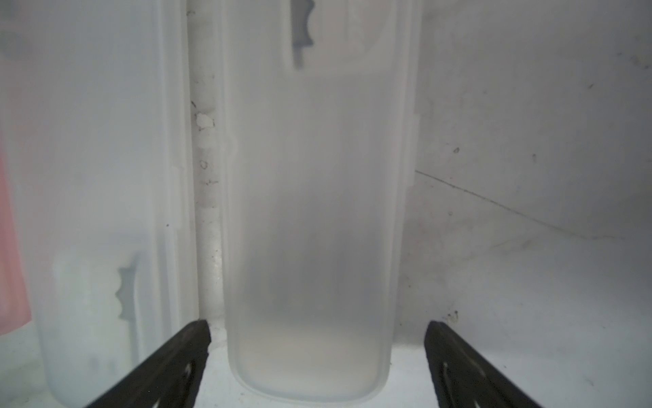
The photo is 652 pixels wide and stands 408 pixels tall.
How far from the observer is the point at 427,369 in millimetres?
115

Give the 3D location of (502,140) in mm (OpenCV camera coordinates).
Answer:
(77, -25, 95)

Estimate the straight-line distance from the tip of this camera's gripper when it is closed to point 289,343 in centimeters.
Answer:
3.2

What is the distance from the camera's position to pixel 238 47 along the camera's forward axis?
9.6 centimetres

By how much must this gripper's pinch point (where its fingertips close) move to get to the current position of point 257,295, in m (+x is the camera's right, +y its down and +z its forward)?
(-0.031, -0.008, 0.019)

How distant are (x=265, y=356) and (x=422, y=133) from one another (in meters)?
0.128

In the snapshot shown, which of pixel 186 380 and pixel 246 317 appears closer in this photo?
pixel 186 380

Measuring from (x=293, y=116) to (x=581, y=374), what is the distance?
0.177 meters

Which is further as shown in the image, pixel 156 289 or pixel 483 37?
pixel 156 289

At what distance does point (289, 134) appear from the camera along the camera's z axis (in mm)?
101

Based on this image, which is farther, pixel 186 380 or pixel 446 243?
pixel 446 243

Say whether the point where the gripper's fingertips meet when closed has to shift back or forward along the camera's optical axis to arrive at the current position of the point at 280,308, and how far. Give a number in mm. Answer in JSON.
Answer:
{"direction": "forward", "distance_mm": 20}

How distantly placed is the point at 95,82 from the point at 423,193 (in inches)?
6.05

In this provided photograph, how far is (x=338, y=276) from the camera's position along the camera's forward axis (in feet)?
0.362

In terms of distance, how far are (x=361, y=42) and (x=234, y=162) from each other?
7.2 cm

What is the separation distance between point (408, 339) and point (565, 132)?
108 mm

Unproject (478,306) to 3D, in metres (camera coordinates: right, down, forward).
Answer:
(0.076, 0.045, 0.108)

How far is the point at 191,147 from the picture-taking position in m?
0.104

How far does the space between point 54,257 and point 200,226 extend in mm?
80

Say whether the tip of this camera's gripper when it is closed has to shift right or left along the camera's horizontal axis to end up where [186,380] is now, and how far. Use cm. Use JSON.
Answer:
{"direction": "left", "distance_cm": 4.8}

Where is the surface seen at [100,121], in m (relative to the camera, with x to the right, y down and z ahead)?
(-0.100, -0.035, 0.104)

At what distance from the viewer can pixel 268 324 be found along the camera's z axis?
0.383ft

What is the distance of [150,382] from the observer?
0.064 meters

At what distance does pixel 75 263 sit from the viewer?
4.55 inches

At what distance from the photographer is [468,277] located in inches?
4.17
